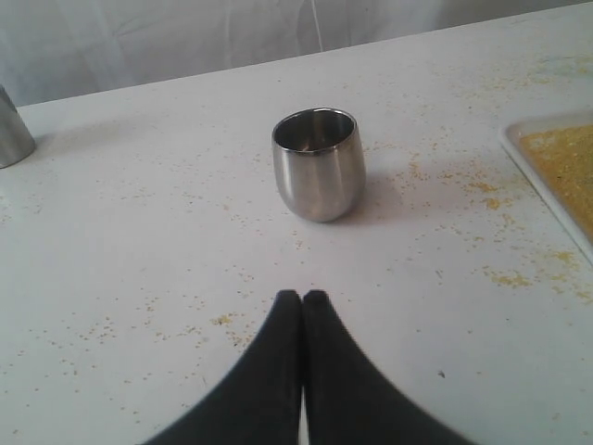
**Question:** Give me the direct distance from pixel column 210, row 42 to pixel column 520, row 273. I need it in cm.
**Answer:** About 60.5 cm apart.

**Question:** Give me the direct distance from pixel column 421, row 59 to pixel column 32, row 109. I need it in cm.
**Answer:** About 56.2 cm apart.

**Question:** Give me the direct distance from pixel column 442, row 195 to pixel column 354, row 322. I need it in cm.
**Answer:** About 14.7 cm apart.

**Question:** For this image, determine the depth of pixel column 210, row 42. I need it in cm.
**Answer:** I'd say 74.2 cm.

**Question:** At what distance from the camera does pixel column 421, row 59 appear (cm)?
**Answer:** 59.8 cm.

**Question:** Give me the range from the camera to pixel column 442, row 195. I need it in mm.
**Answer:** 380 mm from the camera.

